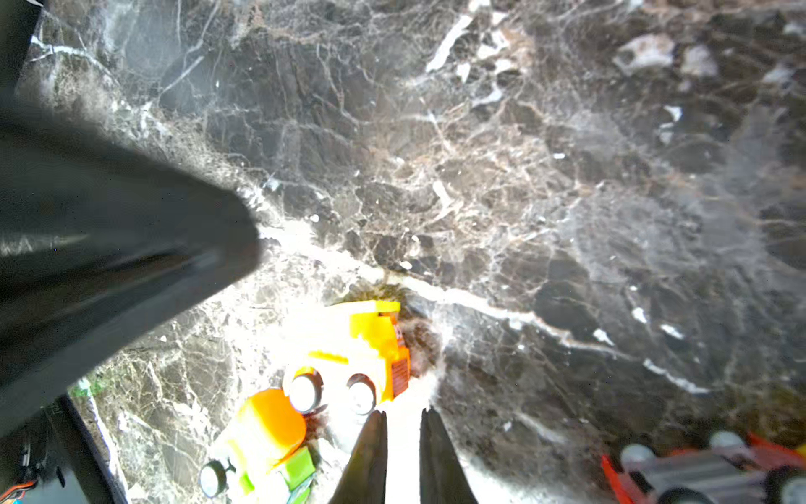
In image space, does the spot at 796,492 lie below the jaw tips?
Yes.

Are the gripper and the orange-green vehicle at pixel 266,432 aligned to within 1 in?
no

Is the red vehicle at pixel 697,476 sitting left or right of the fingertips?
That's right.

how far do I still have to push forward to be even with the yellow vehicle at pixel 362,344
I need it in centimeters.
1.6 cm ahead.

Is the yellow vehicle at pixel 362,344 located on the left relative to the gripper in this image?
yes

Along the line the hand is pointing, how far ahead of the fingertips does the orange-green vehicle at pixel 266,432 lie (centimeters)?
1.5 cm ahead.

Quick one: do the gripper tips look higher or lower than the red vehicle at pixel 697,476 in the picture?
In the picture, the gripper tips appear higher than the red vehicle at pixel 697,476.

